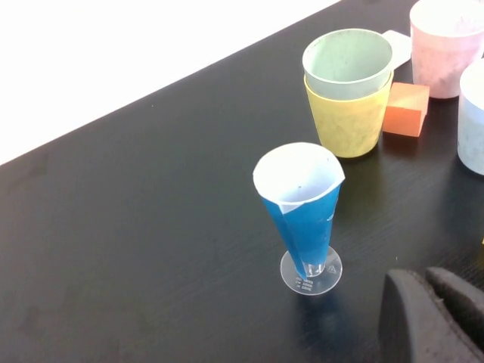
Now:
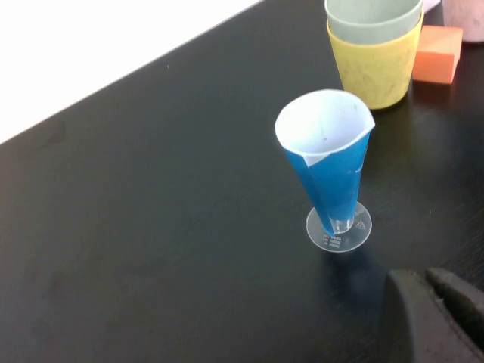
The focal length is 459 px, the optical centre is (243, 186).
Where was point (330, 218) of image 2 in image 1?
[303, 262]
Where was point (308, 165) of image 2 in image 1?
[283, 212]
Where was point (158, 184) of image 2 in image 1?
[137, 222]
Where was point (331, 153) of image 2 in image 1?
[305, 202]
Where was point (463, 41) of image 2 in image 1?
[430, 98]
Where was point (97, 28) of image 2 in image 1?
[85, 68]
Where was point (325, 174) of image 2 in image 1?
[299, 222]
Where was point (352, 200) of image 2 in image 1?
[323, 245]
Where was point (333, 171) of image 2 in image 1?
[306, 219]
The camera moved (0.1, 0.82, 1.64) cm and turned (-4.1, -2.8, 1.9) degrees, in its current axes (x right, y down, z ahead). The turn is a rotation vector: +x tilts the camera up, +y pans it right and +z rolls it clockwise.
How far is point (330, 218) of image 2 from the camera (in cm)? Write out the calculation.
Same point in image 1: (303, 262)
Lens distortion: small
Without the rotation = (303, 262) rotated by (4.1, 2.8, -1.9) degrees = (327, 227)
Parallax in y = 227 - 218 = 9 px, too small to triangulate
Depth by eye ≈ 35.3 cm
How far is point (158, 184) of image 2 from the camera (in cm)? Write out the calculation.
Same point in image 1: (137, 222)
Lens distortion: small
Without the rotation = (137, 222) rotated by (4.1, 2.8, -1.9) degrees = (161, 192)
Parallax in y = 192 - 184 = 8 px, too small to triangulate
Depth by eye ≈ 46.6 cm
